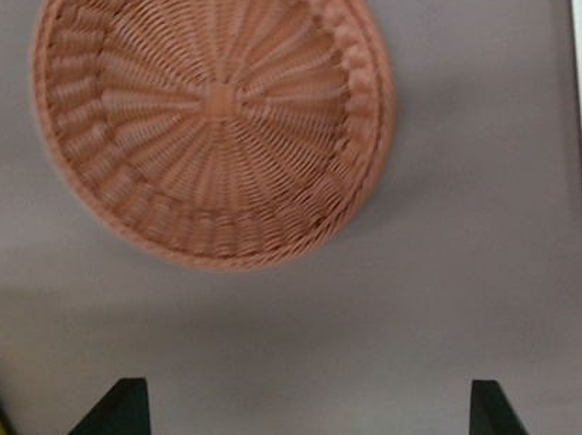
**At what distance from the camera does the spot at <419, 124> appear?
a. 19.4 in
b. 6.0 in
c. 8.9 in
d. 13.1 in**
a.

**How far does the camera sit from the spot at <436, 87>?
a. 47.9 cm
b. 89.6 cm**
a.

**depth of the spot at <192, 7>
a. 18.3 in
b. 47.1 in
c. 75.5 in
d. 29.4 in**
a.

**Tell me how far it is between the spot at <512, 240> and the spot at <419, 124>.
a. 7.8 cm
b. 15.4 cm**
b.

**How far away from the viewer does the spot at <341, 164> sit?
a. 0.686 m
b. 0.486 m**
b.

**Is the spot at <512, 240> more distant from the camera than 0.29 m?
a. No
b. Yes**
b.

